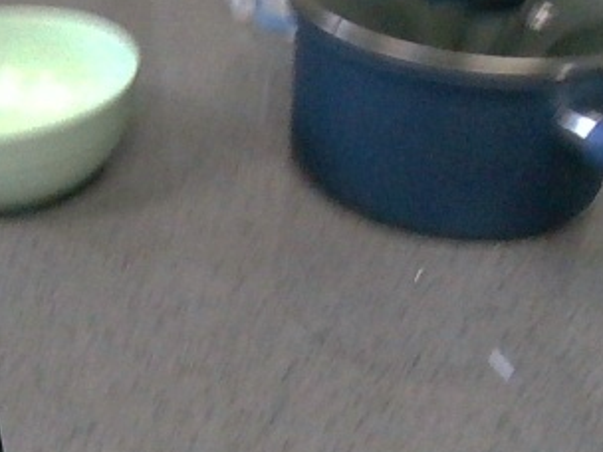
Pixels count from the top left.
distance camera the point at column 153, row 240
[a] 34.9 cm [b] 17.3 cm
[a] 34.9 cm
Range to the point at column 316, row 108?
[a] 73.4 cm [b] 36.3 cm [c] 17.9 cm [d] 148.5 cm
[b] 36.3 cm
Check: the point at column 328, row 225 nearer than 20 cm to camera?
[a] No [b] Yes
[a] No
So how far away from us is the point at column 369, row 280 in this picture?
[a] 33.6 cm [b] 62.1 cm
[a] 33.6 cm
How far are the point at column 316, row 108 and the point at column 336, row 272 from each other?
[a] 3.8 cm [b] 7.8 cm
[b] 7.8 cm
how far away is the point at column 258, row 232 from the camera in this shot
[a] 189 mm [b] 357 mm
[b] 357 mm
